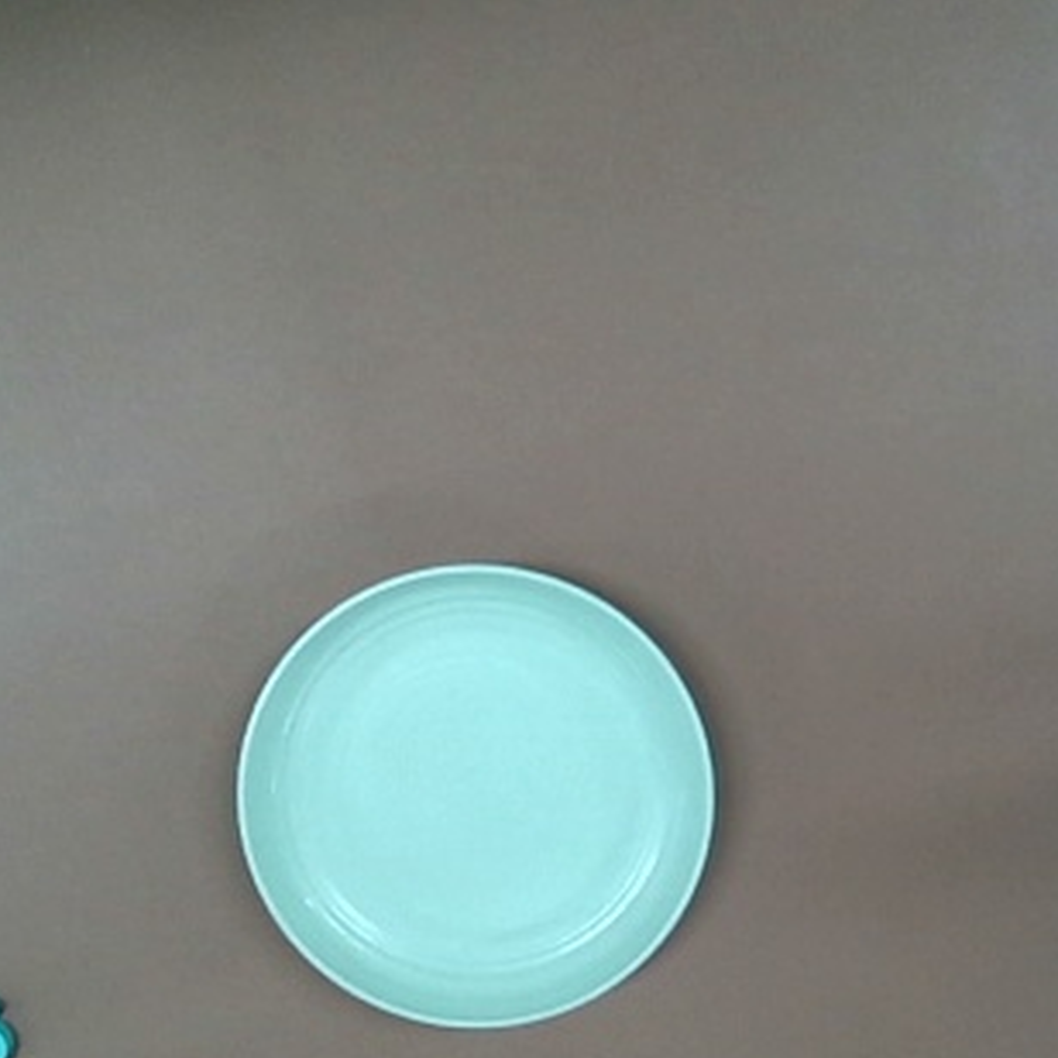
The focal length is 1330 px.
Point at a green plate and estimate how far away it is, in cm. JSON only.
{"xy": [475, 798], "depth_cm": 57.4}
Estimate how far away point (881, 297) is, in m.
0.548
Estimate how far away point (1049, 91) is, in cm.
53.6
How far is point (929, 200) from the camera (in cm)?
54.2
